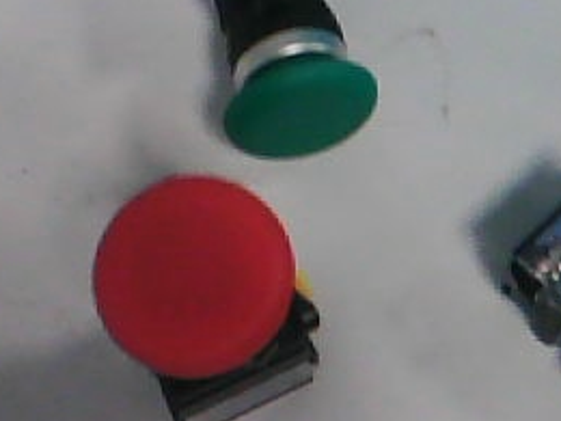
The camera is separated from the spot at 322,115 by 0.260 metres.
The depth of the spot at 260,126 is 0.260 metres.
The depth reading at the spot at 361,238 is 0.269 metres.
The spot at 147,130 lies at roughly 0.283 metres from the camera.
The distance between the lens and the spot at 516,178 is 0.270 metres.
